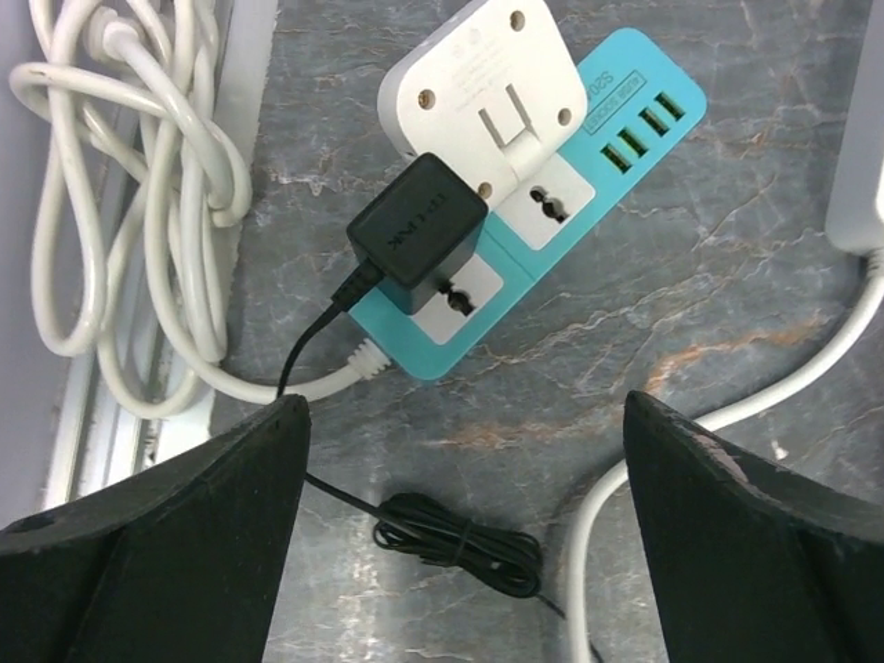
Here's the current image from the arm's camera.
Question: 0.1 metres forward along the gripper axis — would that still leave it short of the black adapter? Reply YES or NO.
Answer: NO

Question: Must the end effector translate rightward to align with the black adapter? Reply YES or NO.
Answer: NO

Question: fingers to the teal power strip how far
Answer: 0.150 metres

